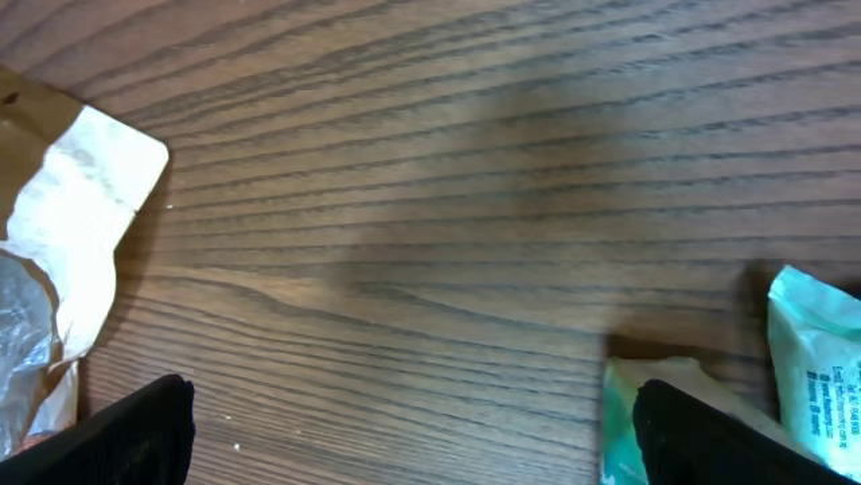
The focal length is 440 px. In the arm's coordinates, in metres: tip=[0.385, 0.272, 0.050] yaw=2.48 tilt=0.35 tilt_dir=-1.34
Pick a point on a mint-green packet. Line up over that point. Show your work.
Mint-green packet: pixel (814, 314)
Going straight down, the gripper lands at: (472, 311)
Offset right in the picture ≈ 0.082 m
Offset up in the picture ≈ 0.017 m
Picture right, in the arm's axes = (cos(yaw), sin(yaw)) = (cos(2.48), sin(2.48)) = (-0.789, 0.614)
Picture up, in the arm's axes = (-sin(yaw), cos(yaw)) = (-0.614, -0.789)
Move = offset right × picture right + offset up × picture up = 0.082 × (-0.789, 0.614) + 0.017 × (-0.614, -0.789) = (-0.075, 0.037) m
Goal = tip + move = (0.385, 0.272) + (-0.075, 0.037) = (0.310, 0.309) m
Distance to move = √((-0.075)² + 0.037²) = 0.084 m
Lined up before moving (within 0.02 m)? 0.084 ≥ 0.02, so no
